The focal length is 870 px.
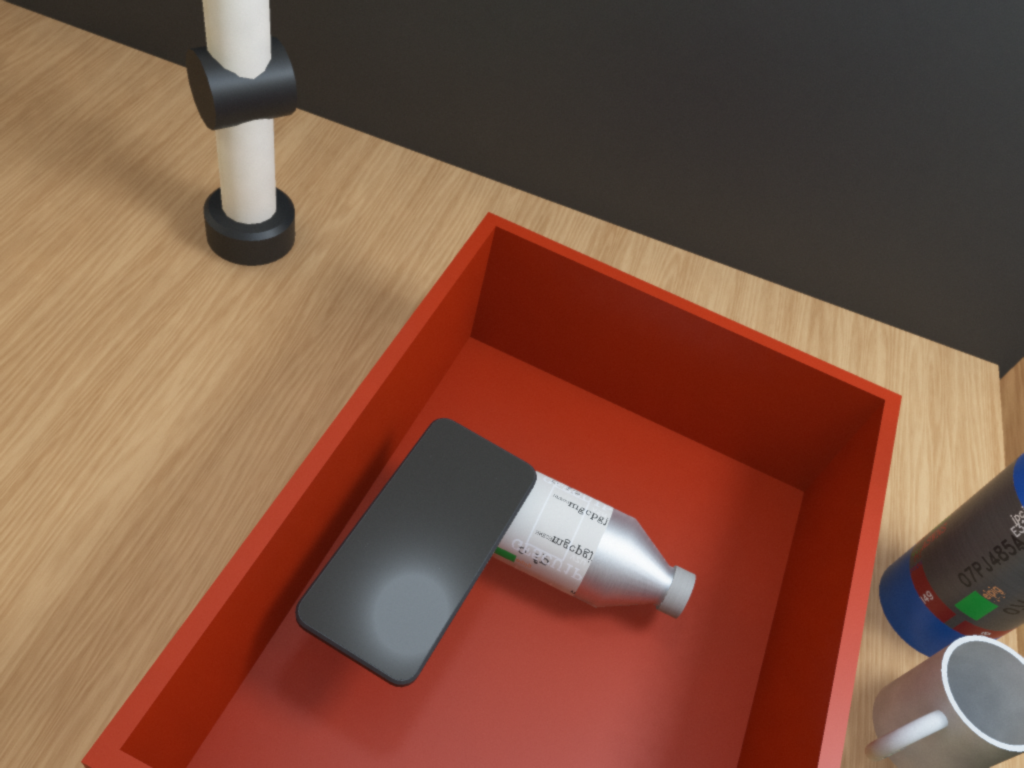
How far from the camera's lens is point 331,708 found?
49.3 centimetres

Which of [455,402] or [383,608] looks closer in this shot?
[383,608]

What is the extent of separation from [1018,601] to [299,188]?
61.6 cm

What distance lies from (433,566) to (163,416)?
0.766 feet

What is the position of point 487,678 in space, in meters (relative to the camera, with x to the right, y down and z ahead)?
(-0.015, 0.176, 0.520)

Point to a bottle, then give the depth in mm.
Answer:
(591,551), 521 mm

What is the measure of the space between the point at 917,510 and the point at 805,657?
0.774 feet

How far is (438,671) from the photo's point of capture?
51.7 cm

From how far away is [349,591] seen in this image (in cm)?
47.0

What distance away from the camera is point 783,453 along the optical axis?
2.072ft

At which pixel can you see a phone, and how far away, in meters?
(416, 552), 0.489 meters

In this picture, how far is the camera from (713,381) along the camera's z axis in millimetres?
610

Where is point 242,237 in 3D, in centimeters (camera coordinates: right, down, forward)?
(-20.5, -11.1, 66.0)

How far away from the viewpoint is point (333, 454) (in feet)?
1.51

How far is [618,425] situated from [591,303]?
0.342 feet

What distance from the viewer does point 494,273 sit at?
2.044ft

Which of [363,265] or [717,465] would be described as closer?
[717,465]

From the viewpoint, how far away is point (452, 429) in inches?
21.22
